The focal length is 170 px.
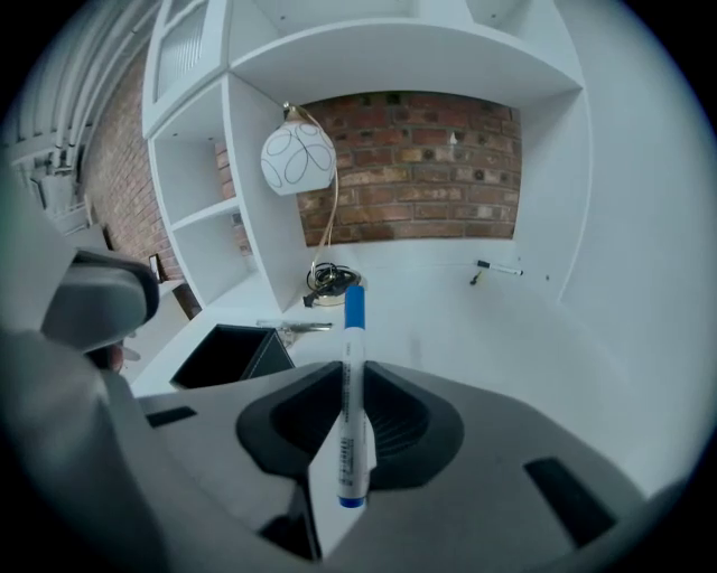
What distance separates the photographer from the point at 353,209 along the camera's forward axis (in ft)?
1.725

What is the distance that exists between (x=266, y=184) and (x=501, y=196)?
0.696 meters

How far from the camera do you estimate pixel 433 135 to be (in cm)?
38.5

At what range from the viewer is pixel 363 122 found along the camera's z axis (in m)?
0.388

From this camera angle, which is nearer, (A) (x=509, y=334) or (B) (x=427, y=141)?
(A) (x=509, y=334)

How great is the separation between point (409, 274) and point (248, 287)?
49.3cm

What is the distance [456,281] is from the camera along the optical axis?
412 millimetres

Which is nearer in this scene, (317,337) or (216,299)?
(317,337)

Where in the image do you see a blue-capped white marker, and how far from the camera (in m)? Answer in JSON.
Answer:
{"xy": [355, 337], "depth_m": 0.120}

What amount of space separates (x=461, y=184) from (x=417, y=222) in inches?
7.48

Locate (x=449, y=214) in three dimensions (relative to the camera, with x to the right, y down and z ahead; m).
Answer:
(0.305, -0.217, 0.496)

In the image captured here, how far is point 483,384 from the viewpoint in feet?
0.581

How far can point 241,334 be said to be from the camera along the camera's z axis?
15.9cm

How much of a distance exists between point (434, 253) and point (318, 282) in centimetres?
35.3

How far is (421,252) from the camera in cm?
49.1

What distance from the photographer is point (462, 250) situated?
1.549 ft

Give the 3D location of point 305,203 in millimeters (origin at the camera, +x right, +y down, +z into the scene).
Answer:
(-174, -259, 528)

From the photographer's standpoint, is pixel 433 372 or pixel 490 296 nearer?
pixel 433 372
